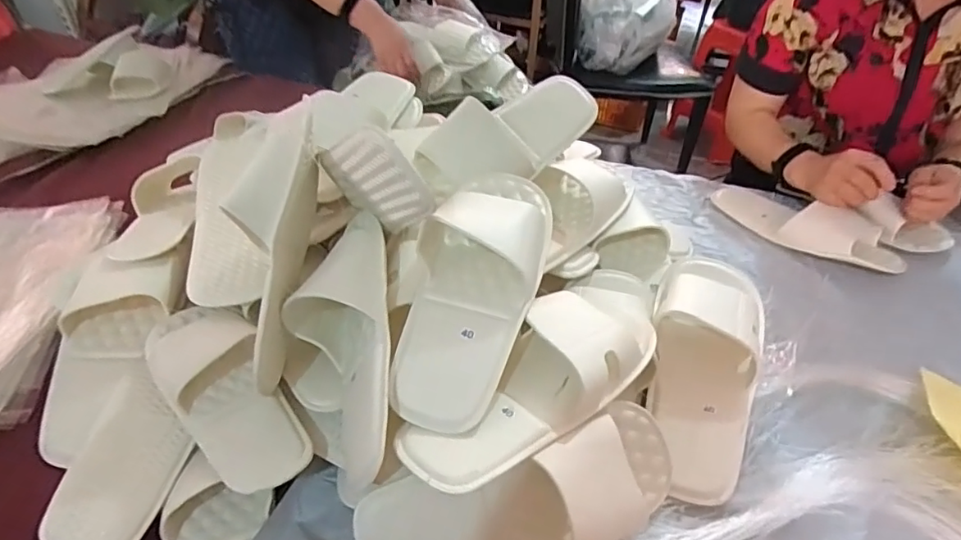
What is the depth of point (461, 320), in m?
0.450
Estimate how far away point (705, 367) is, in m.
0.545
